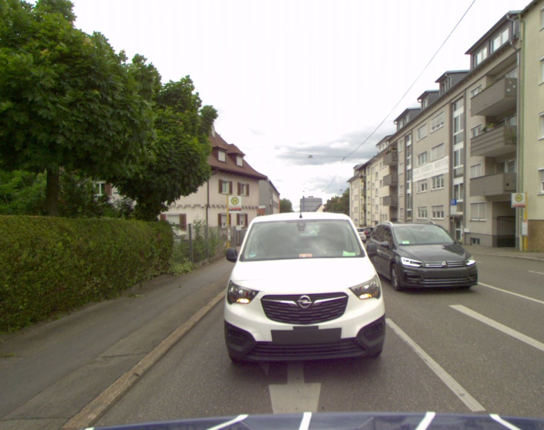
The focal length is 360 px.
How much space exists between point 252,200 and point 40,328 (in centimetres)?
3120

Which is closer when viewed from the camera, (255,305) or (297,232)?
(255,305)

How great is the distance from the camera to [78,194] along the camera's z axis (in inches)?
451

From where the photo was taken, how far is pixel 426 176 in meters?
35.3

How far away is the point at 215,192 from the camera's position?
3064 centimetres

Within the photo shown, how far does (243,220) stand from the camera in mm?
35593

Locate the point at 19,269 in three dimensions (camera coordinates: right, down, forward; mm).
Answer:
(-3252, 720, 5093)

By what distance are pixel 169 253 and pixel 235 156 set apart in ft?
82.4

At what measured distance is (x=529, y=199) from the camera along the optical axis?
62.0ft

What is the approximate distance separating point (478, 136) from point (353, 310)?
26.4 meters

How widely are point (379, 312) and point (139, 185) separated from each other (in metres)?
7.49

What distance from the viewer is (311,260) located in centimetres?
555

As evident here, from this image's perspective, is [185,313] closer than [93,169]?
No

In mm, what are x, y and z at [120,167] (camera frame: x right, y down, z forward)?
(-2737, -847, 7072)

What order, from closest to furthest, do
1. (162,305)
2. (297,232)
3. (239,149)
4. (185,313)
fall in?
(297,232) < (185,313) < (162,305) < (239,149)

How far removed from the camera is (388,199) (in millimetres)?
46613

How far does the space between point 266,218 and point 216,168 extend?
27.6 metres

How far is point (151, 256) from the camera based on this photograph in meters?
9.50

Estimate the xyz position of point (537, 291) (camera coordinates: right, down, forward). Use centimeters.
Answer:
(654, 186, 824)

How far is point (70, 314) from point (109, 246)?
1487 millimetres

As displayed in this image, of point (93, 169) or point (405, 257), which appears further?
point (405, 257)

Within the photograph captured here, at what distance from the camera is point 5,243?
5.03 metres

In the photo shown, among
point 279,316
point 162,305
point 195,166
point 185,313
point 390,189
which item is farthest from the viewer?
point 390,189
